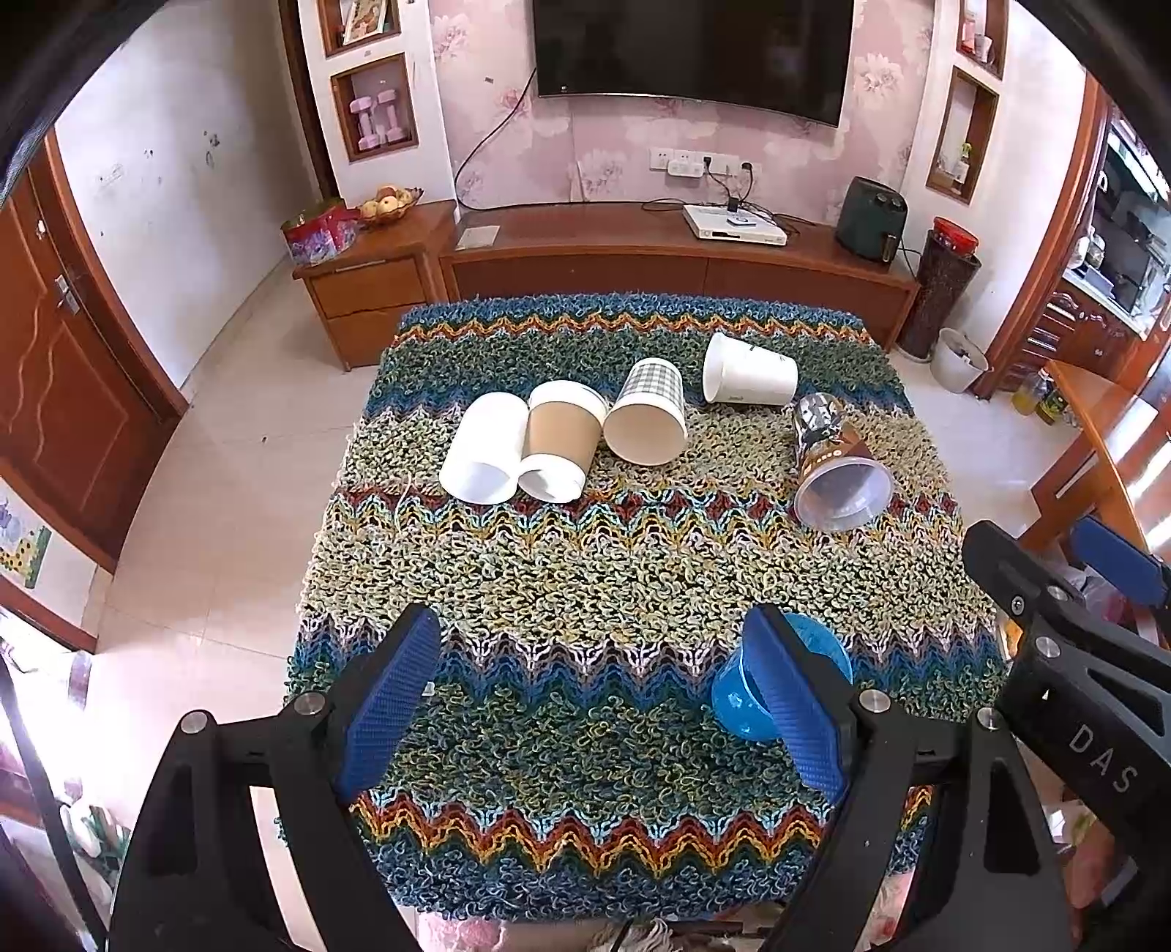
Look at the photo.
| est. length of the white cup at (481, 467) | 0.10 metres |
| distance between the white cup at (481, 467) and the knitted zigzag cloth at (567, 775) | 0.25 metres |
